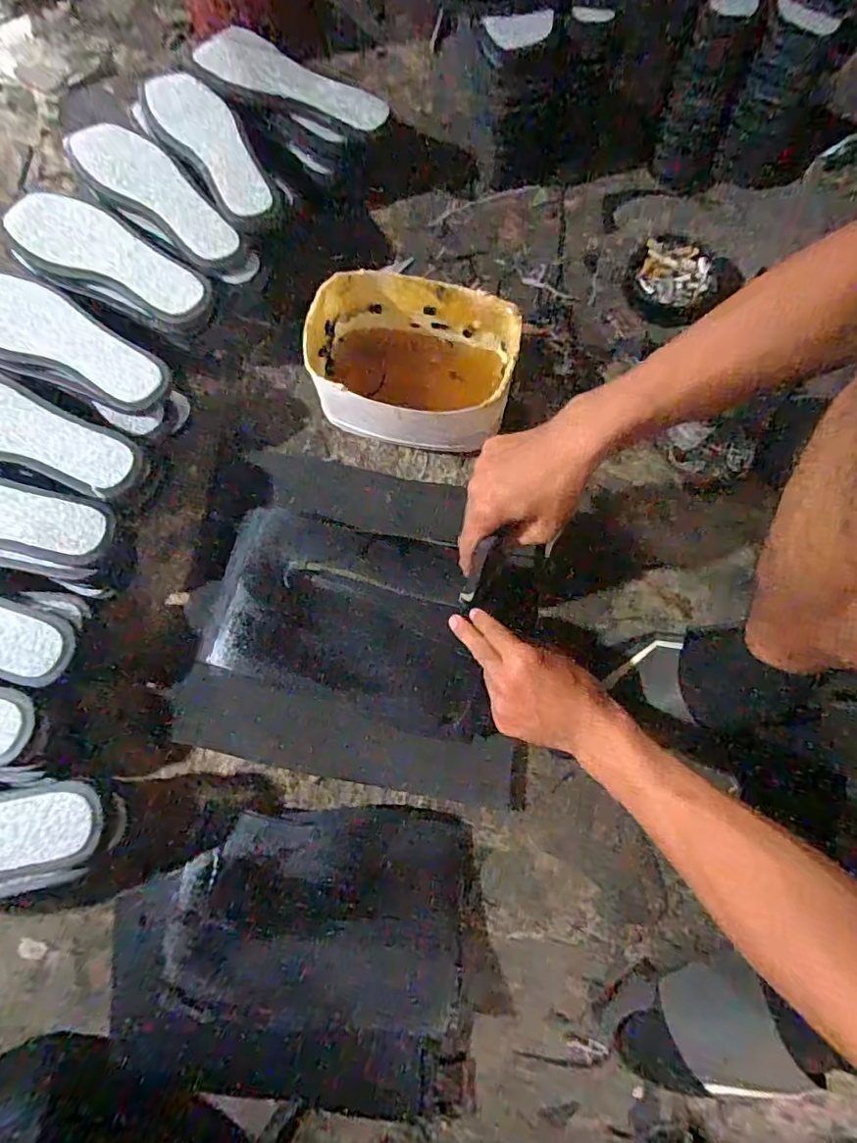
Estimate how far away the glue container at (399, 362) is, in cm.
55.4
